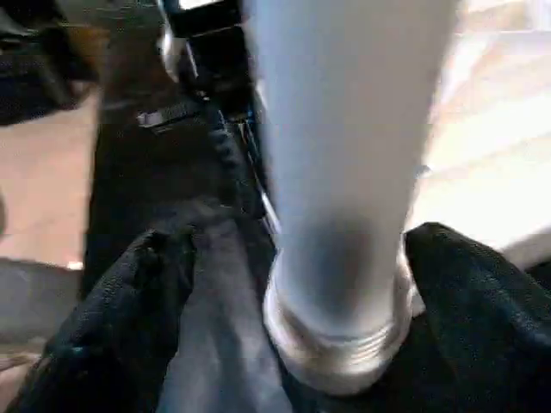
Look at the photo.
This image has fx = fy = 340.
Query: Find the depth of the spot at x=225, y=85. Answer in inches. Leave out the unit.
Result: 7.8
